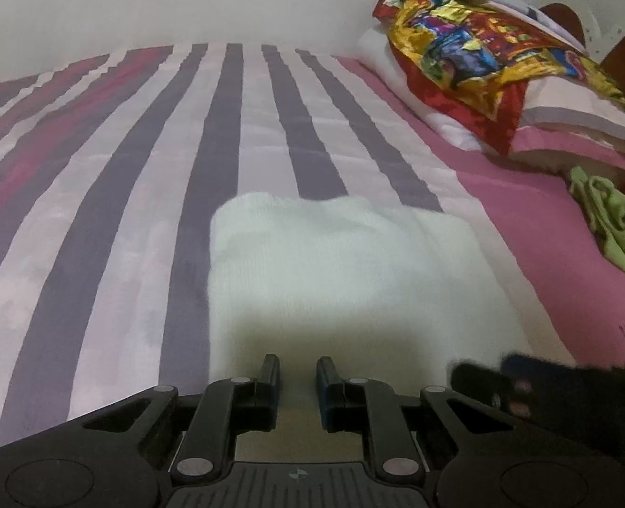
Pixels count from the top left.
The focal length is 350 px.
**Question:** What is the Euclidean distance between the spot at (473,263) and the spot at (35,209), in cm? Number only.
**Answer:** 39.2

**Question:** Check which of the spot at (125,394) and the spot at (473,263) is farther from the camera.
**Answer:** spot at (473,263)

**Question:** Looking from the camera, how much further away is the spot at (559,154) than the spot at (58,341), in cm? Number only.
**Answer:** 32.2

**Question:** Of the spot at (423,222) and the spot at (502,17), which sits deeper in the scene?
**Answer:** spot at (502,17)

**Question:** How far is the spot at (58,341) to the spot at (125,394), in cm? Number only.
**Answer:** 6.3

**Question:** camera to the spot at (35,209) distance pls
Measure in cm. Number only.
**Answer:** 25.9

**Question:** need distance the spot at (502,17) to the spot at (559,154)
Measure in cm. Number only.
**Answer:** 27.0

